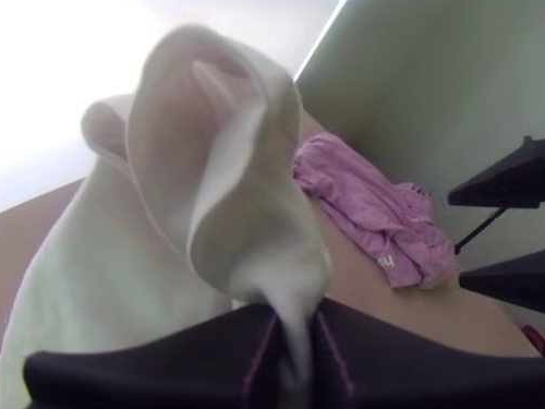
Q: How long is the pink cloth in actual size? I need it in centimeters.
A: around 30.1 centimetres
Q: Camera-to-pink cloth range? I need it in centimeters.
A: It's about 53.3 centimetres away.
